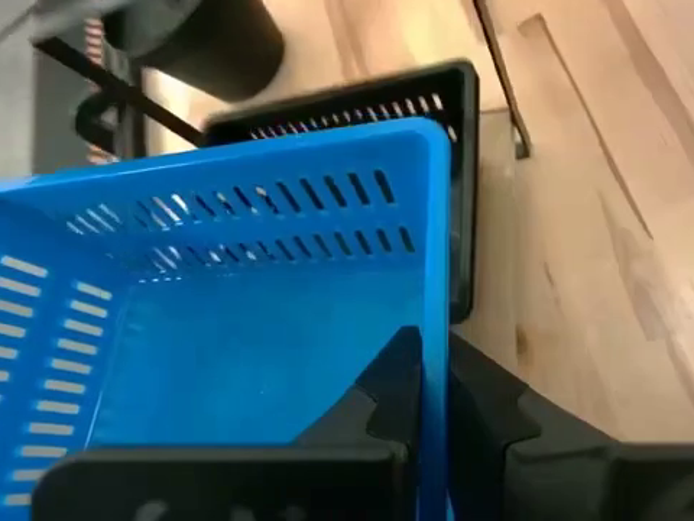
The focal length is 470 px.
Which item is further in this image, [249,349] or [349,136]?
[249,349]

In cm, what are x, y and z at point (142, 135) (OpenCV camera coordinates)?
(-20.3, -12.5, 48.4)

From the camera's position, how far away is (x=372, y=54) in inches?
14.45

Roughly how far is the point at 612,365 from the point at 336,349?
0.164 metres

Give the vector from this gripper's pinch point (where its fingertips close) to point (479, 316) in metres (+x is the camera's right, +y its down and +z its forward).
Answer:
(0.061, 0.013, 0.168)

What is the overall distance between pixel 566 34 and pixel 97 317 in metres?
0.309

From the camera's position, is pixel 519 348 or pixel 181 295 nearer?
pixel 181 295

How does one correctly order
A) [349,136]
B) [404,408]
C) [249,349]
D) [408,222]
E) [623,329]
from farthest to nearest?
[623,329] > [249,349] > [408,222] > [349,136] > [404,408]

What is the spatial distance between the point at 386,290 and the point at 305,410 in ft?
0.161

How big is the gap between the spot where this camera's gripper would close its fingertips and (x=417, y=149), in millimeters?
51

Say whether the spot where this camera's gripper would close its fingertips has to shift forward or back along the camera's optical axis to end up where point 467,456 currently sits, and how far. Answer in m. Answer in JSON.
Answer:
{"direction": "back", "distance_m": 0.037}

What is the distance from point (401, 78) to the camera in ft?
0.706

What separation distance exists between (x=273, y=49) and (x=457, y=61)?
0.813 feet

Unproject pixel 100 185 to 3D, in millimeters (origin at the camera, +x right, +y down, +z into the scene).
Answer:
(-79, -24, 156)

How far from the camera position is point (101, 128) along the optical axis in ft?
1.639

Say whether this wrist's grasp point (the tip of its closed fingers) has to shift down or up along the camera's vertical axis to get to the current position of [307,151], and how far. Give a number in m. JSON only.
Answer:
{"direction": "up", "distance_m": 0.050}

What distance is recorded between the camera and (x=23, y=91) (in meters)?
2.681

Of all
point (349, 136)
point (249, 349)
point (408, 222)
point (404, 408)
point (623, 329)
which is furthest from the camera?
point (623, 329)

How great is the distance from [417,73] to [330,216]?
9.8cm

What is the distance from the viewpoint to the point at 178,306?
0.193 meters

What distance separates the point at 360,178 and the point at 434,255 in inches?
1.85

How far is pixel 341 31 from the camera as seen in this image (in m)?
0.390

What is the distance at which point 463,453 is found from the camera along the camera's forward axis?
0.241ft

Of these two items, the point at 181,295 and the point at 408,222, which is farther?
the point at 181,295

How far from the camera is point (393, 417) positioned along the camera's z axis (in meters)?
0.064

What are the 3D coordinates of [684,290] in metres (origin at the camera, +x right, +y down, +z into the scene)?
(0.174, 0.015, 0.227)

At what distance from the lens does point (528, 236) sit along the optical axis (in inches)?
10.74
